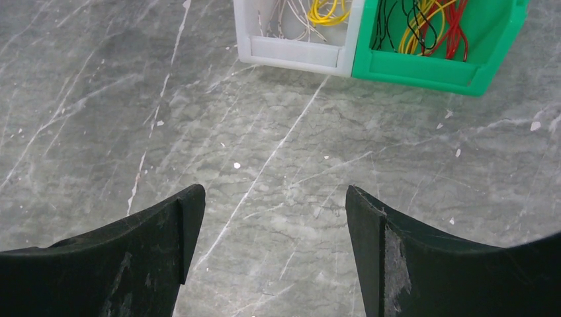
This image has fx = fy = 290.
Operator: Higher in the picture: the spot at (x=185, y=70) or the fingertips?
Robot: The spot at (x=185, y=70)
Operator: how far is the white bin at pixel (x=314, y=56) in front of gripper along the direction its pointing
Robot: 17.6 centimetres
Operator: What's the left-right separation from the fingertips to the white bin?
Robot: Right: 3.3 centimetres
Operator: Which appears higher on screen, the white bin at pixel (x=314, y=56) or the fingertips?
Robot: The white bin at pixel (x=314, y=56)
